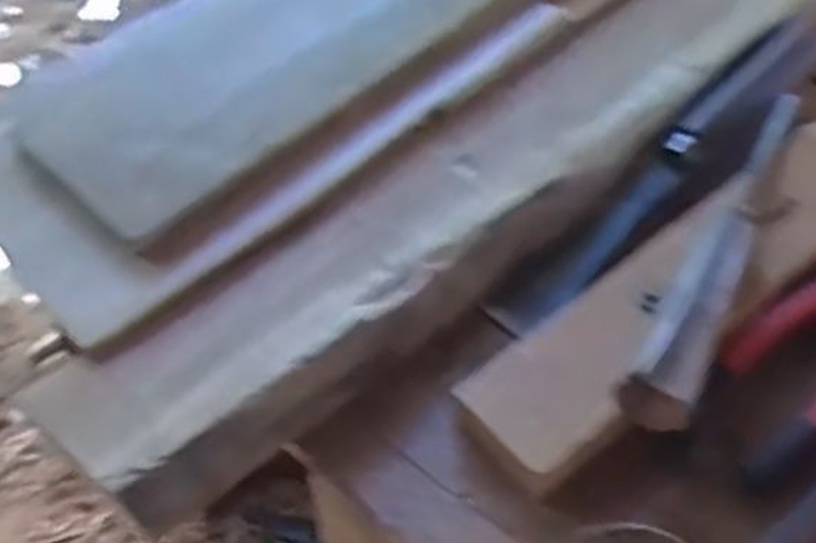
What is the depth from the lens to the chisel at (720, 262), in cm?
45.7
